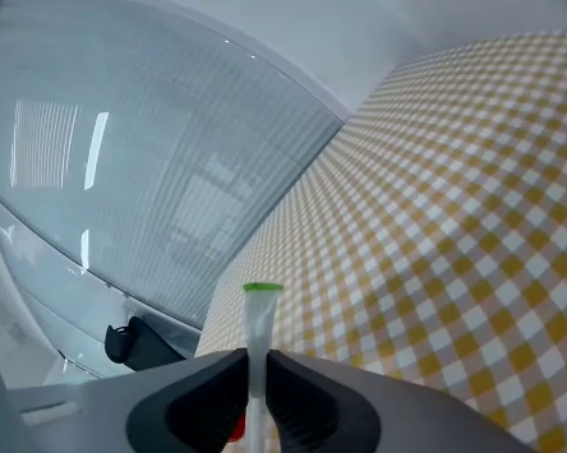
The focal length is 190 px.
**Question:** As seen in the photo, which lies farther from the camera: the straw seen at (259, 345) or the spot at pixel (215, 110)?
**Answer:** the spot at pixel (215, 110)

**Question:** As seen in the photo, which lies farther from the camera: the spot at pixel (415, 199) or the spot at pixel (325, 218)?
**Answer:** the spot at pixel (325, 218)

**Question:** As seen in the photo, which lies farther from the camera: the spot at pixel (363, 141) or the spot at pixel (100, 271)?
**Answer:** the spot at pixel (100, 271)

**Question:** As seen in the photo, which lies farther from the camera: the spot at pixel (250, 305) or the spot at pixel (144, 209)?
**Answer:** the spot at pixel (144, 209)

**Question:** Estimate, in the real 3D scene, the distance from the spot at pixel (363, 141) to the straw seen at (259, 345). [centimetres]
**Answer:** 32.3 centimeters

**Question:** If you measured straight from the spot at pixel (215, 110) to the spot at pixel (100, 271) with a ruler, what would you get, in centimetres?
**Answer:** 89.2 centimeters

